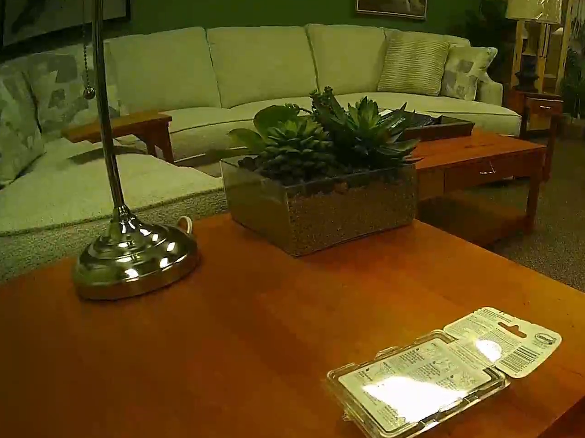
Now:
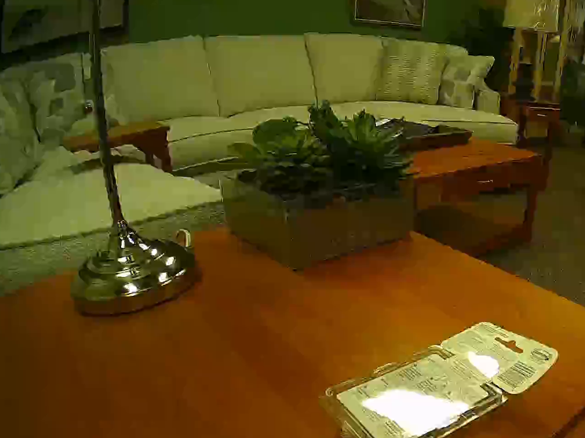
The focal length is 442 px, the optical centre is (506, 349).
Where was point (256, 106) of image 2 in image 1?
[258, 98]
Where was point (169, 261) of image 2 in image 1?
[171, 246]
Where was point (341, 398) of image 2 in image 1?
[343, 381]
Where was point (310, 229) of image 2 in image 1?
[312, 216]
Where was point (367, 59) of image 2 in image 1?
[369, 51]
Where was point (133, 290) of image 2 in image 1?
[134, 275]
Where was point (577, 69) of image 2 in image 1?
[581, 61]
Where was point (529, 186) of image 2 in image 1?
[531, 178]
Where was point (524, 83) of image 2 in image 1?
[527, 74]
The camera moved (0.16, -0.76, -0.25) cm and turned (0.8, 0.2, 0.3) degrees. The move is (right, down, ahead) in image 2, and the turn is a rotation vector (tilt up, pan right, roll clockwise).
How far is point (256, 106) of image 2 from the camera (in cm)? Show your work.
In image 1: (258, 98)
Lens distortion: too large to triangulate
Depth by eye ~ 239.6 cm
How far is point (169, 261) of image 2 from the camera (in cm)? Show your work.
In image 1: (171, 246)
Lens distortion: too large to triangulate
Depth by eye ~ 46.4 cm
